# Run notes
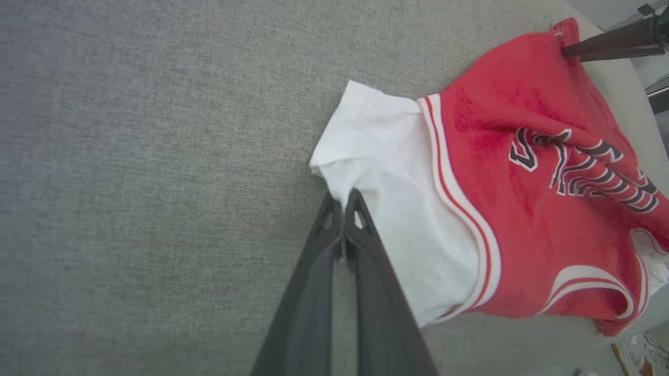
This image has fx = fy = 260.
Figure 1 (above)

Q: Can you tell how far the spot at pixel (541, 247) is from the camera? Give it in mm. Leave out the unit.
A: 186
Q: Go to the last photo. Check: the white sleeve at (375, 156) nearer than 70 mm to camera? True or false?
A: False
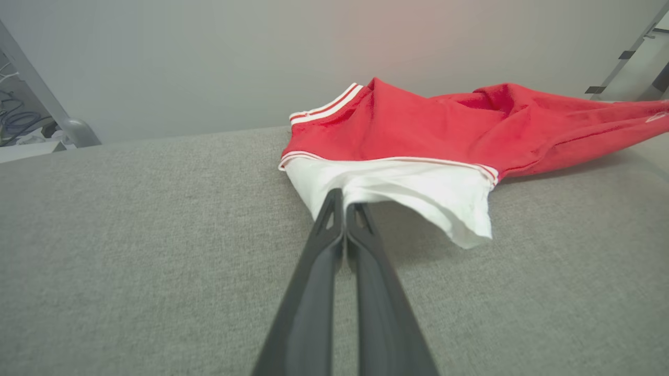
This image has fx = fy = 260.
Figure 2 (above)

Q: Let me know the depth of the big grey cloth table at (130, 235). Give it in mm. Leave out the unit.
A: 170
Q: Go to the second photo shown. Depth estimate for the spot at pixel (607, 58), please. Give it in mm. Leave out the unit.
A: 548
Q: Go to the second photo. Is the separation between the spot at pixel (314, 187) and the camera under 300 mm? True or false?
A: True
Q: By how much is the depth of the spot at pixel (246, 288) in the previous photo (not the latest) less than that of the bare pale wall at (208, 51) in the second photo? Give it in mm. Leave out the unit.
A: 284
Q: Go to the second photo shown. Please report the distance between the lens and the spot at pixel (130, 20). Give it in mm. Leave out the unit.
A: 357
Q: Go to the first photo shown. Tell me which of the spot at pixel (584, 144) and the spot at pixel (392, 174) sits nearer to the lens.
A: spot at pixel (392, 174)
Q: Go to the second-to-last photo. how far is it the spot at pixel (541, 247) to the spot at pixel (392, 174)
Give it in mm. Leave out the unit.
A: 142
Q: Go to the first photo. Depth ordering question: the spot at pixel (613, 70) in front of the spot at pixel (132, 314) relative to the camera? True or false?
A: False
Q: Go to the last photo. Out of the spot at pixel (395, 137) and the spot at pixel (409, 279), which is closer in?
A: spot at pixel (409, 279)
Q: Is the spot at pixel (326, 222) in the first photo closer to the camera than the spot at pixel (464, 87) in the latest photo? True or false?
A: True
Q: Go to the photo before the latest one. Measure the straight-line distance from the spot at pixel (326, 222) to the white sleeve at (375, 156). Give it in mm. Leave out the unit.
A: 66
